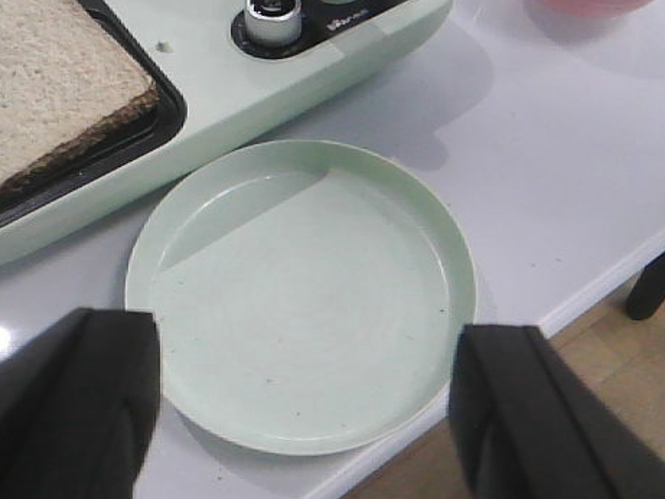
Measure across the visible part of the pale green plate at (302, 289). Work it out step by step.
True size ≈ 18.0 cm
Edges: (243, 148), (367, 444)
Apparent size = √((367 − 243)² + (444 − 148)²) = 321 px
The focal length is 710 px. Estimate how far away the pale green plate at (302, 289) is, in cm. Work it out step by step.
Distance from the camera = focal length × true size ÷ apparent size = 710 × 18.0 ÷ 321 = 39.8 cm
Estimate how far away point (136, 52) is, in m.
0.408
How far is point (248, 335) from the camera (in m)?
0.370
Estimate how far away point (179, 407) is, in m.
0.333
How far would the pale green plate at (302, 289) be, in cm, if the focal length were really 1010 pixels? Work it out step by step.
Distance from the camera = focal length × true size ÷ apparent size = 1010 × 18.0 ÷ 321 = 56.6 cm
